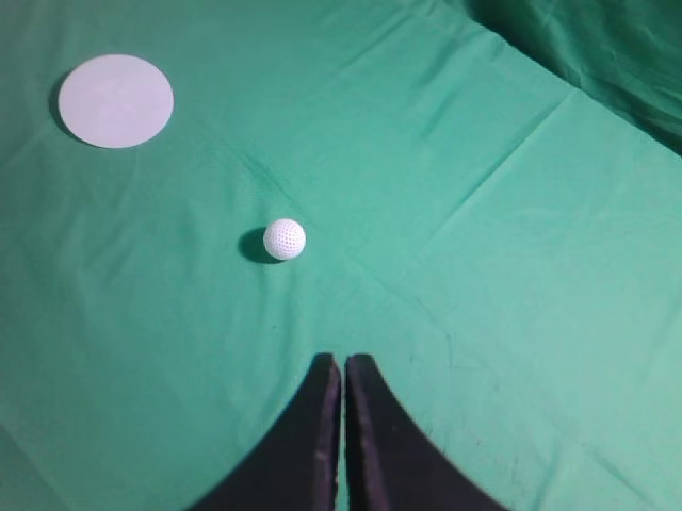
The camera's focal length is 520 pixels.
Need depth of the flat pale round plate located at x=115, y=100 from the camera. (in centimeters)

Roughly 60.9 cm.

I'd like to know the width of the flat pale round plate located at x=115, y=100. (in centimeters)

Around 12.9 cm, I'd say.

